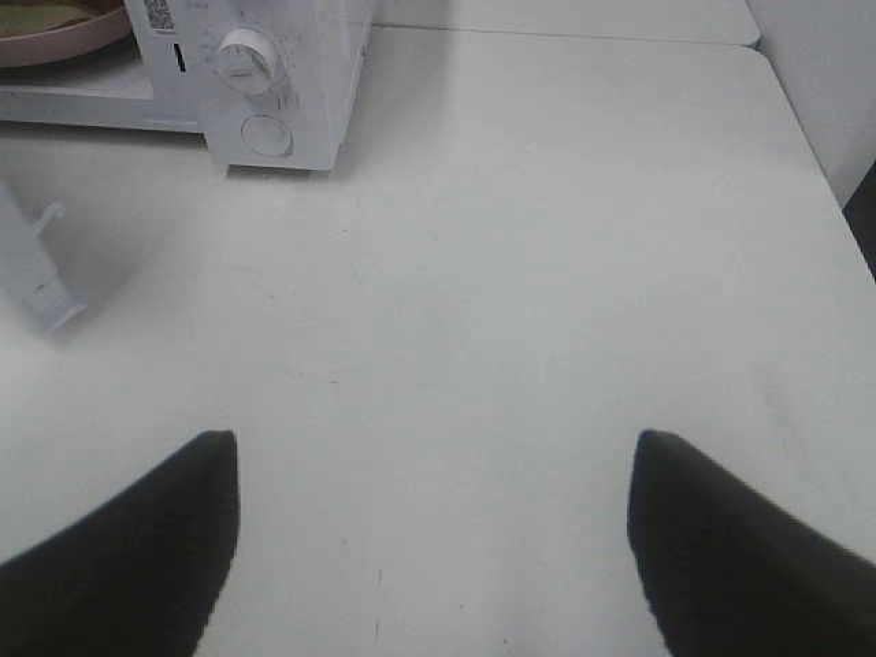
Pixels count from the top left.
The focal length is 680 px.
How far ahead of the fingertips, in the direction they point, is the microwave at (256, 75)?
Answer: Roughly 363 millimetres.
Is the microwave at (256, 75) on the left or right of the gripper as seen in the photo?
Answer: Left.
